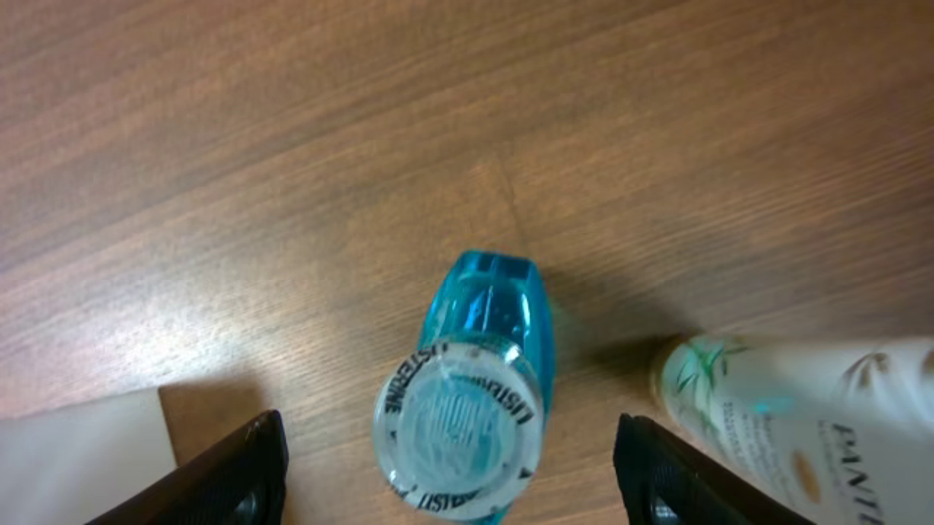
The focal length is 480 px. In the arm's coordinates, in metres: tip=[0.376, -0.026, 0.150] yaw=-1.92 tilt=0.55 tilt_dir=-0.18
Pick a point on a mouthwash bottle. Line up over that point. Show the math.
Mouthwash bottle: at (464, 394)
Going straight down, the gripper lands at: (462, 432)
Gap right in the picture ≈ 0.000 m
Gap up in the picture ≈ 0.008 m
Picture right, in the arm's axes = (cos(yaw), sin(yaw)) = (cos(-1.92), sin(-1.92)) = (-0.342, -0.940)
Picture up, in the arm's axes = (-sin(yaw), cos(yaw)) = (0.940, -0.342)
Move = gap right × picture right + gap up × picture up = 0.000 × (-0.342, -0.940) + 0.008 × (0.940, -0.342) = (0.008, -0.003) m
Goal = tip + move = (0.376, -0.026) + (0.008, -0.003) = (0.384, -0.029) m
Length of the move = √(0.008² + (-0.003)²) = 0.009 m
Already lined up (within 0.02 m)? 0.009 < 0.02, so yes
